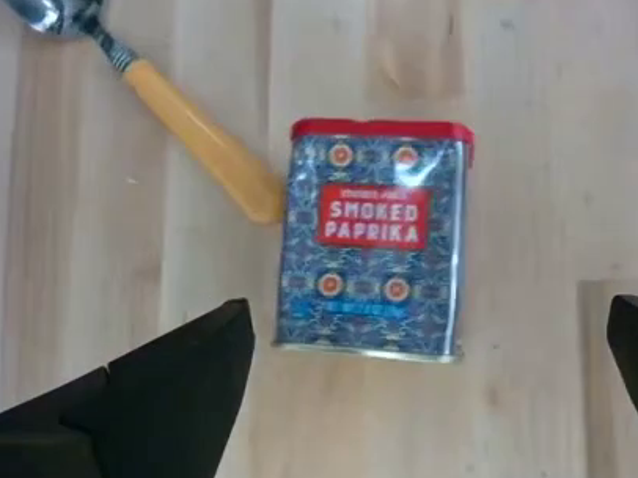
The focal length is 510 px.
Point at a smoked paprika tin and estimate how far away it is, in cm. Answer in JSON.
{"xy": [374, 241], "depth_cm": 17.2}
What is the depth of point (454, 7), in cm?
22.7
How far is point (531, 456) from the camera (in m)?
0.200
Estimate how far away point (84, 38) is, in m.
0.241
